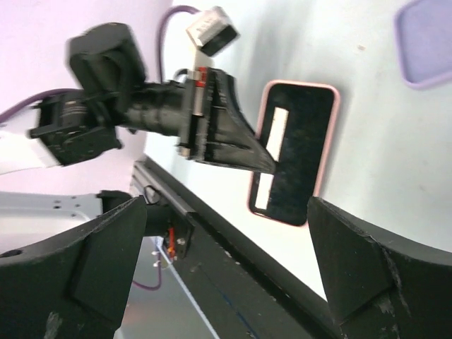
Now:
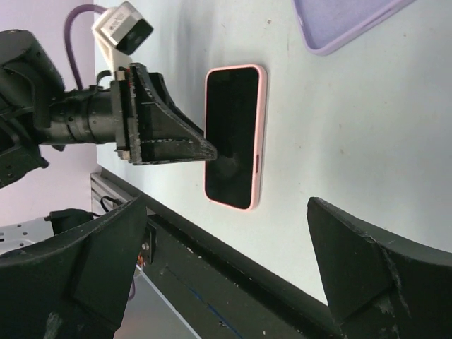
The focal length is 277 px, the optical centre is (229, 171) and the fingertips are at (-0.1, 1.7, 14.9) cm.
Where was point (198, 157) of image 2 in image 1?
[255, 167]
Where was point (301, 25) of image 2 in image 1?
[400, 57]
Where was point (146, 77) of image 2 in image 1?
[224, 84]
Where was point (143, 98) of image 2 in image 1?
[215, 102]
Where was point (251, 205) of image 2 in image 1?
[304, 224]
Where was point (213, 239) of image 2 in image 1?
[255, 247]
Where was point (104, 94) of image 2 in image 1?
[180, 90]
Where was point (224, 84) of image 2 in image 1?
[290, 98]
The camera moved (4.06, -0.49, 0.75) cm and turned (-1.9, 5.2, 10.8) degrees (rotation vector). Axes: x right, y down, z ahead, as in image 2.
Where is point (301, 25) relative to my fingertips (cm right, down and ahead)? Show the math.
Match in image 1: (400, 57)
Lens distortion: small
With the camera's turn undone = (400, 57) rotated by (1.9, -5.2, -10.8) degrees = (346, 25)
Parallax in x = 346 - 301 = 45 px
Pixels from centre = 346 - 229 = 117 px
Depth = (focal length · move right - pixels from centre · move ahead) / parallax = (277 · 4.06 - 117 · 0.75) / 45 = (1124.62 - 87.75) / 45 = 1036.87 / 45 = 23.0 cm
Right of the camera ≈ 6.1 cm
Down from the camera ≈ -12.3 cm
From the fingertips = (right, down, depth) - fingertips = (6.1, -12.3, 23.0) - (-0.1, 1.7, 14.9) = (6.2, -14.0, 8.1) cm
Between the fingers? no
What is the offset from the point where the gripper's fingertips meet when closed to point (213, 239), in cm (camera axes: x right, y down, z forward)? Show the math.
Match in image 1: (255, 247)
Lens distortion: small
With the camera's turn undone = (255, 247) rotated by (1.9, -5.2, -10.8) degrees = (243, 233)
Parallax in x = 243 - 213 = 30 px
Pixels from centre = 243 - 229 = 14 px
Depth = (focal length · move right - pixels from centre · move ahead) / parallax = (277 · 4.06 - 14 · 0.75) / 30 = (1124.62 - 10.5) / 30 = 1114.12 / 30 = 37.1 cm
Right of the camera = (x - centre x) · depth / focal length = (213 - 229) · 37.1 / 277 = -2.1 cm
Down from the camera = (y - centre y) · depth / focal length = (239 - 171) · 37.1 / 277 = 9.1 cm
From the fingertips = (right, down, depth) - fingertips = (-2.1, 9.1, 37.1) - (-0.1, 1.7, 14.9) = (-2.0, 7.4, 22.2) cm
Between the fingers? no
